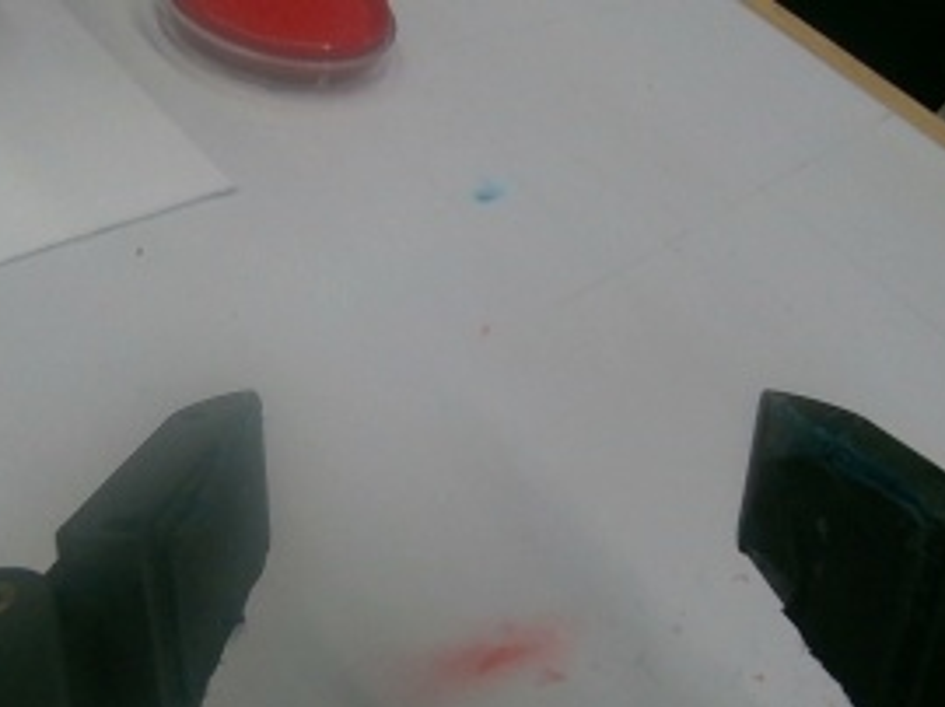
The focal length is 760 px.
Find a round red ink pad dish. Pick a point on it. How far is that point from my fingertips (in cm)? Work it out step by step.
Where the fingertips would meet: pixel (506, 463), depth: about 11.2 cm
Round red ink pad dish: pixel (292, 40), depth: about 23.6 cm
Ahead = object depth - fingertip depth = 23.6 - 11.2 = 12.4 cm
Right of the fingertips: about -5.7 cm
Down from the fingertips: about -12.5 cm
Total distance = sqrt(ahead^2 + right^2 + down^2) = sqrt(12.4^2 + (-5.7)^2 + (-12.5)^2) = 18.5 cm
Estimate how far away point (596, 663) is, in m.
0.16
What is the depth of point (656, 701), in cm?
15.7
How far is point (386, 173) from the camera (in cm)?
23.4
